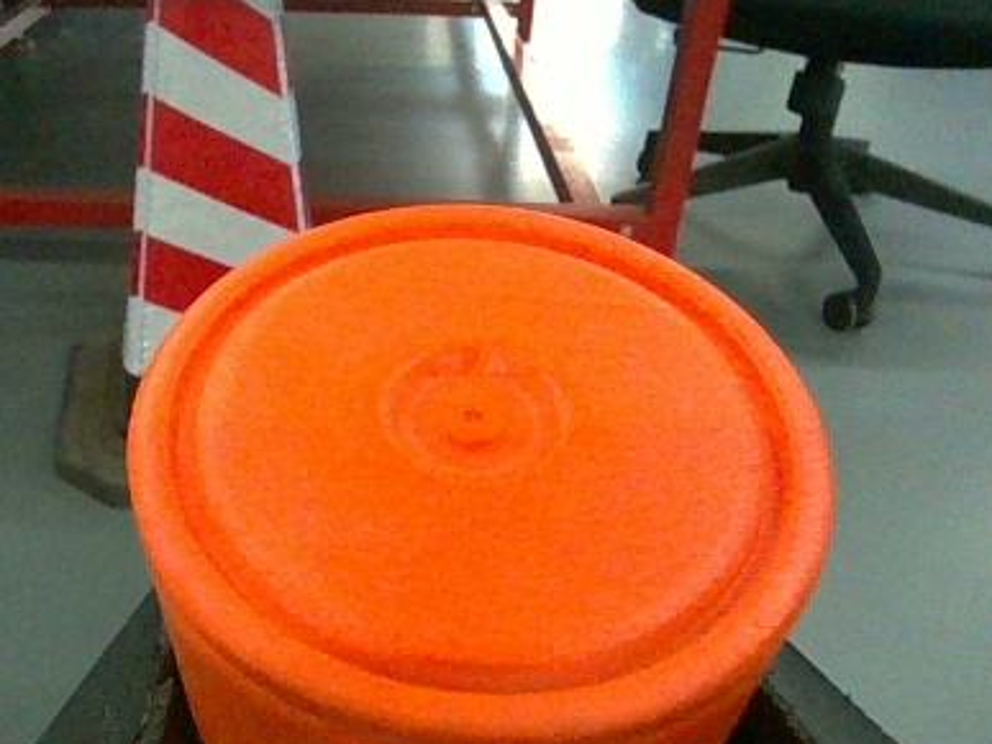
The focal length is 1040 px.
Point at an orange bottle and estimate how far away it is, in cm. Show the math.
Location: (485, 575)
Endpoints: (157, 593), (811, 593)
Size in the image = 811 - 157 = 654 px
Physical size ≈ 4.0 cm
Distance from the camera = focal length × physical size / size in the image = 1040 × 4.0 / 654 = 6.4 cm
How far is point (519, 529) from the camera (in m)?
0.063
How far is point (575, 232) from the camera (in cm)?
7.7
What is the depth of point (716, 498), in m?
0.065
